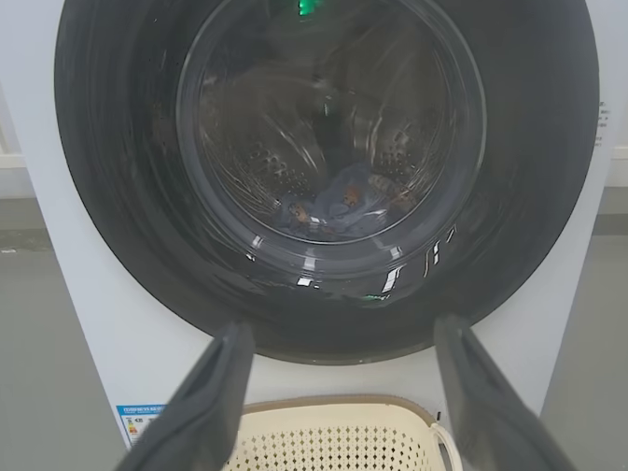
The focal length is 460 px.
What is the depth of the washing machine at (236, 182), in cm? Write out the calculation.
True size ≈ 58.5 cm
Endpoints: (33, 182), (603, 182)
Size in pixels = 603 - 33 = 570 px
Depth = focal length * true size / size in pixels = 460 * 58.5 / 570 = 47.2 cm
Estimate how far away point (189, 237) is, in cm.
46.2
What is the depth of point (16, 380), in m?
0.78
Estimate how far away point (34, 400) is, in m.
0.75
